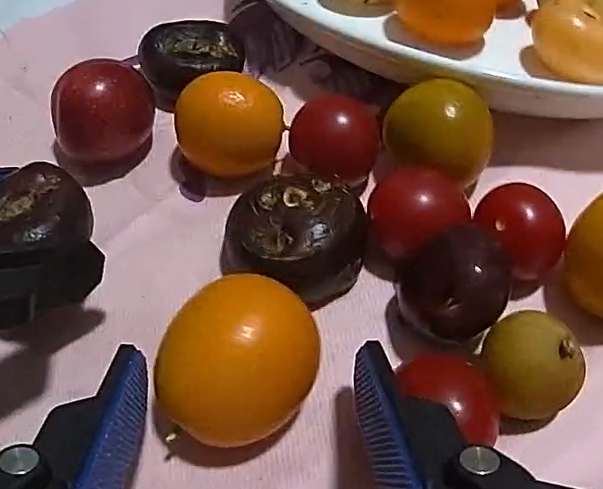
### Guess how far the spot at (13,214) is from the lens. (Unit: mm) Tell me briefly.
The camera is separated from the spot at (13,214) by 129 millimeters.

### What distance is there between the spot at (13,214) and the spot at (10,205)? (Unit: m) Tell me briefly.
The spot at (13,214) and the spot at (10,205) sit about 0.004 meters from each other.

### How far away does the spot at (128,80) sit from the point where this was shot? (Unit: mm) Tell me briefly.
The range from the camera to the spot at (128,80) is 173 millimeters.

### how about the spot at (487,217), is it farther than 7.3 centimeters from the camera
Yep.

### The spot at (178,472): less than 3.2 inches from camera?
Nope.

